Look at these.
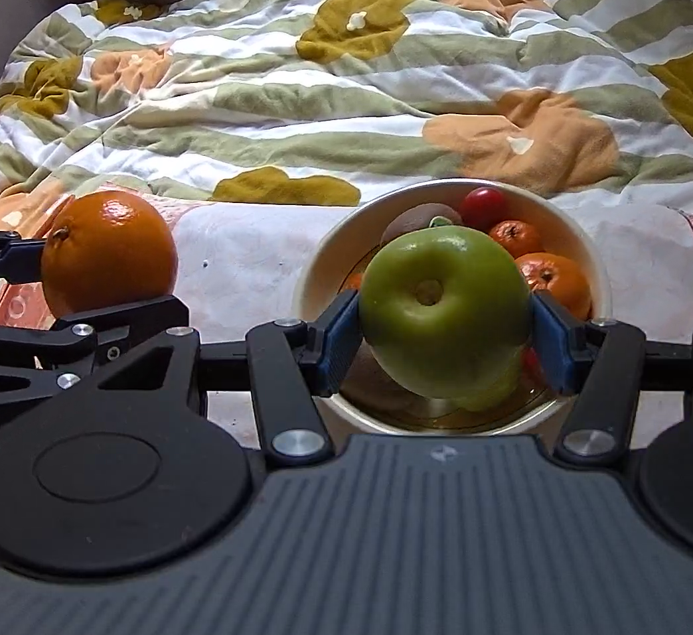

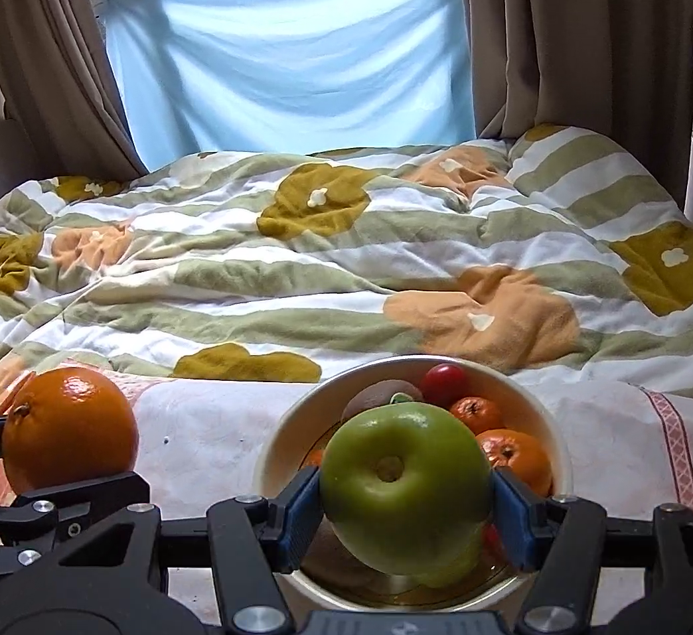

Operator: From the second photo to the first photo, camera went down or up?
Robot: Down.
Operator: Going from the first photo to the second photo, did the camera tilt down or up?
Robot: Up.
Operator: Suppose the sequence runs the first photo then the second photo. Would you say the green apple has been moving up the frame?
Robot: No.
